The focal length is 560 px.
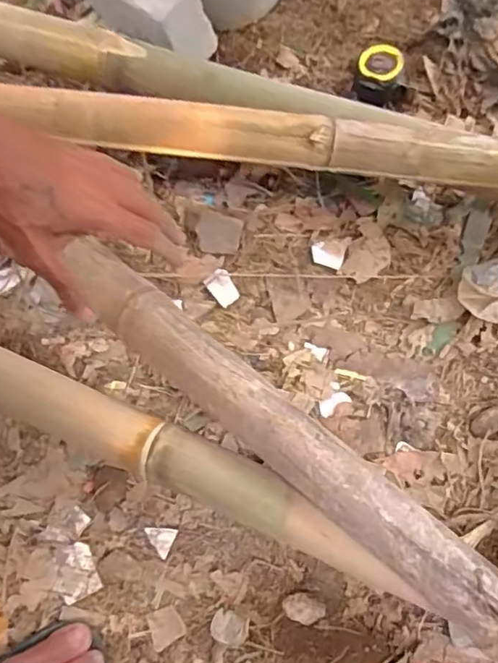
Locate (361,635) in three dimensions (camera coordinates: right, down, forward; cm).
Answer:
(11.0, 29.8, 49.5)

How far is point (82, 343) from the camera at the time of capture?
0.694 meters

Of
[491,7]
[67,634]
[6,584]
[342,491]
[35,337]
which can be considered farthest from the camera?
[491,7]

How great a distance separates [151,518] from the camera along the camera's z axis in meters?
0.581

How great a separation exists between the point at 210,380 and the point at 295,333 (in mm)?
189

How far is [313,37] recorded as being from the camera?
0.891 metres

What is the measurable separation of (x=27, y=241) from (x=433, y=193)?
0.505 metres

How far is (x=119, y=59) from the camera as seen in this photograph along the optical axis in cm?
77.6

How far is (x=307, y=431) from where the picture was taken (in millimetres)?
477

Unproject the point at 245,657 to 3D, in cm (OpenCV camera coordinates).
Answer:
(-0.6, 32.2, 50.3)

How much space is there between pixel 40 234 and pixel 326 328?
0.330 metres

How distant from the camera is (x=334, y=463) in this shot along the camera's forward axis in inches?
18.11

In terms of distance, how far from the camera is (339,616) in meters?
0.511

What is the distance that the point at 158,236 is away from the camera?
505mm

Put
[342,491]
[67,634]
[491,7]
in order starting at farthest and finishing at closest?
[491,7]
[67,634]
[342,491]

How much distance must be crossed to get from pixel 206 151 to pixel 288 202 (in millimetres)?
145

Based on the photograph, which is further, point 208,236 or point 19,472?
point 208,236

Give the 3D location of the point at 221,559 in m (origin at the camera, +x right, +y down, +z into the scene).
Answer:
(-0.030, 0.239, 0.554)

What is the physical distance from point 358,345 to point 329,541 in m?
0.257

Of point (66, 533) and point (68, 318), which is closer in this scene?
point (66, 533)

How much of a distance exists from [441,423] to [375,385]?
0.085 metres

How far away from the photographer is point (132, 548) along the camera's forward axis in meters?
0.565

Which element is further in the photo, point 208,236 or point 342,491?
point 208,236
